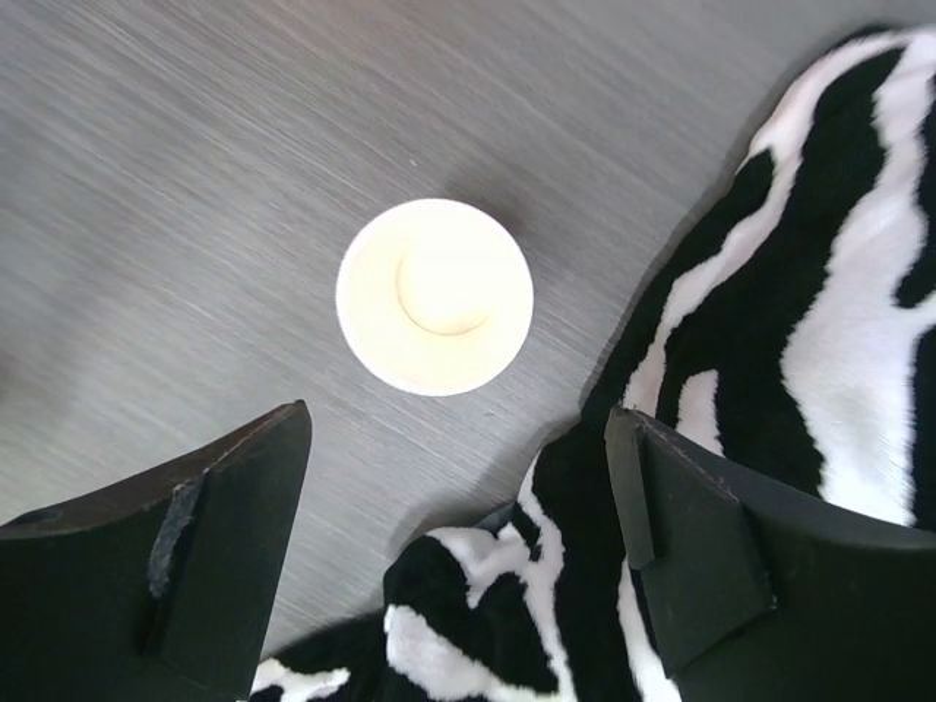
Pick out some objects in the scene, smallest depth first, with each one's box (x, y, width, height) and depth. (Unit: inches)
black and white cloth: [250, 28, 686, 674], 9.9 in
white round cup: [336, 199, 198, 197], 13.6 in

